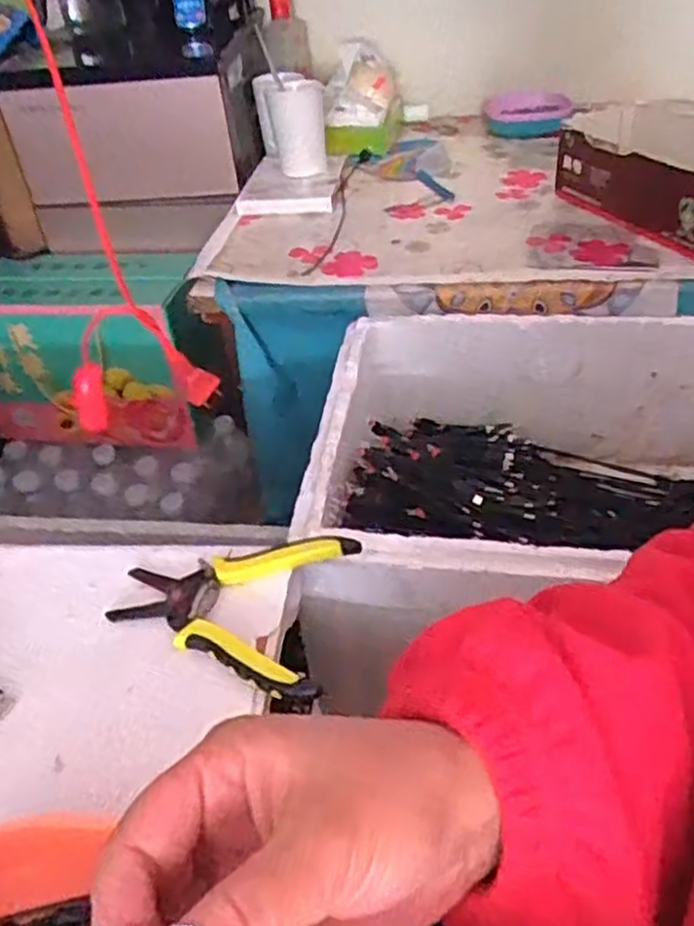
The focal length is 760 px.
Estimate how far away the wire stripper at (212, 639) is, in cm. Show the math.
Edges: (106, 616), (360, 544)
Real size ≈ 17.6 cm
Size in the image = √((360 - 106)² + (616 - 544)²) = 264 px
Depth = focal length · real size / size in the image = 760 · 17.6 / 264 = 50.7 cm
